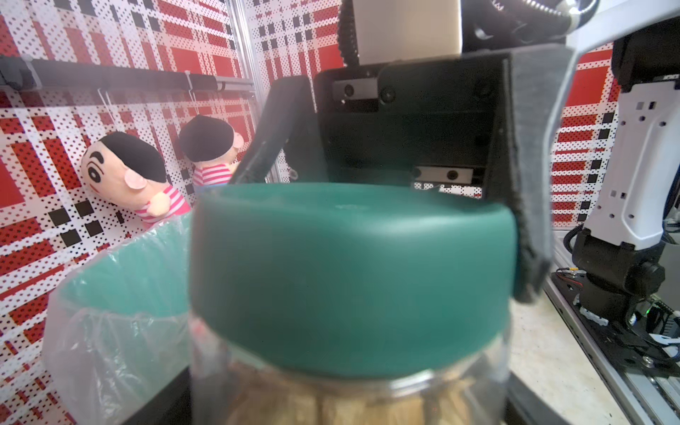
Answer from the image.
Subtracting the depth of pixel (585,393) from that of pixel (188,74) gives one hundred ninety millimetres.
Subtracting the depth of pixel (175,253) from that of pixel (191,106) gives two hundred sixty-four millimetres.
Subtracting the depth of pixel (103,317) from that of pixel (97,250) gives two hundred fifty-five millimetres.
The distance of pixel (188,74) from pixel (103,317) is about five hundred thirteen millimetres.
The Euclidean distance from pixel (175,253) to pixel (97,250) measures two hundred forty-three millimetres.
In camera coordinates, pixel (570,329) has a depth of four hundred four millimetres.
